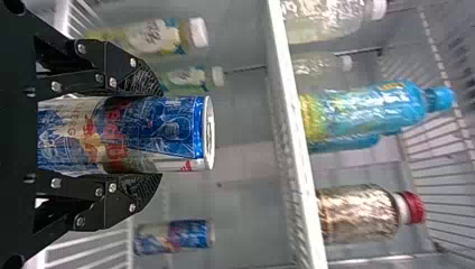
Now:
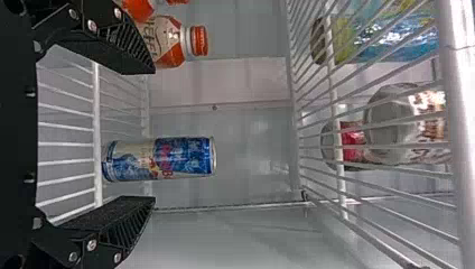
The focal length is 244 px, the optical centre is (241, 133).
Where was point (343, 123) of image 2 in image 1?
hidden
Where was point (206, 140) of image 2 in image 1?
[203, 222]
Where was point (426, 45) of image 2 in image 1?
[361, 140]
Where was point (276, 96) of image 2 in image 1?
[267, 174]
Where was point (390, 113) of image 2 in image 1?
hidden
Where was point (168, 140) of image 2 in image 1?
[178, 223]
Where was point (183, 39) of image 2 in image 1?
hidden
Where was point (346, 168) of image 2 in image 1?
hidden
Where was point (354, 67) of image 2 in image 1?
hidden
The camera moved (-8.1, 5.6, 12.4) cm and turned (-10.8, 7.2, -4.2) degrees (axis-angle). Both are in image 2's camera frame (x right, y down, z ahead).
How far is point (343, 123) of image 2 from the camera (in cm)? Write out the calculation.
In image 1: hidden, so can't triangulate
Depth ≈ 29.2 cm
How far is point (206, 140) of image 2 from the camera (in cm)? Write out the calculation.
In image 1: (203, 222)
Lens distortion: small
Without the rotation = (203, 222) rotated by (10.8, -7.2, 4.2) degrees = (169, 170)
Parallax in x = 169 - 206 = -37 px
Pixels from centre = 169 - 241 = -72 px
Depth = (focal length × move right - pixels from centre × move ahead) / parallax = (244 × (-8.1) - (-72) × 12.4) / (-37) = (-1976.4 - (-892.8)) / (-37) = -1083.6 / (-37) = 29.3 cm
